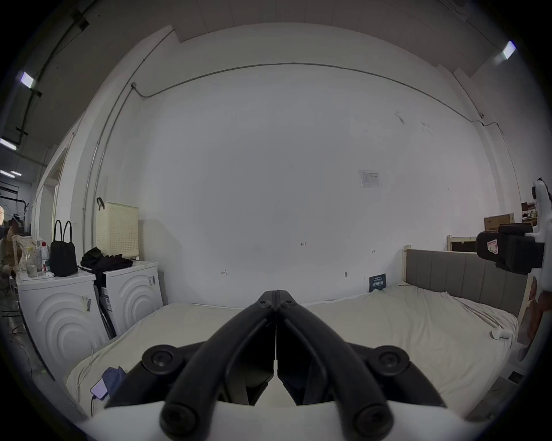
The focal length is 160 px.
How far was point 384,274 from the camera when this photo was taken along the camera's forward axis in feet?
3.907

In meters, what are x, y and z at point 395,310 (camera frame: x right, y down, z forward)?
(0.730, 0.549, 0.729)

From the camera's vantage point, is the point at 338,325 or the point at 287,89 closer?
the point at 338,325

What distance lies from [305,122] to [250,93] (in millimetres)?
723

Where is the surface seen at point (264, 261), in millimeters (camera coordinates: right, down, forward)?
(-91, 315, 1236)

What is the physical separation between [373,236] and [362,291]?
0.480 metres

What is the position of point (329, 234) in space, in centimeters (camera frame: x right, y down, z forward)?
(42.3, 11.0, 124.3)

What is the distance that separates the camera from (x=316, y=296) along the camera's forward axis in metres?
1.192

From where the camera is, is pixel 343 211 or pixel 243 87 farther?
pixel 243 87

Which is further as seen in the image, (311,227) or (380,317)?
(311,227)

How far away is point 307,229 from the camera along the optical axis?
1.252 metres

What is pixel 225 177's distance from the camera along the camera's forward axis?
1311mm

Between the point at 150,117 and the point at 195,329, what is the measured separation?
8.002 feet

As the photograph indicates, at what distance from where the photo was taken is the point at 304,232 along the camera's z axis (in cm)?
125.0

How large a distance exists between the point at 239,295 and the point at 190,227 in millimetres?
703

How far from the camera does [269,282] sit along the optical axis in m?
1.216

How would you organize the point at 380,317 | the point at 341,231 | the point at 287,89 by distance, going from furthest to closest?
the point at 287,89 > the point at 341,231 > the point at 380,317

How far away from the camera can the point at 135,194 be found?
4.360 feet

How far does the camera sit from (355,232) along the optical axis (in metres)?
1.239

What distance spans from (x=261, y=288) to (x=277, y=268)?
21.4 centimetres

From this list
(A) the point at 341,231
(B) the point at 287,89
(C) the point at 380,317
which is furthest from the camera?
(B) the point at 287,89

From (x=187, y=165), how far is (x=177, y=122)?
64.7 cm

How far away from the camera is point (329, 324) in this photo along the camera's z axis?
78.1 cm
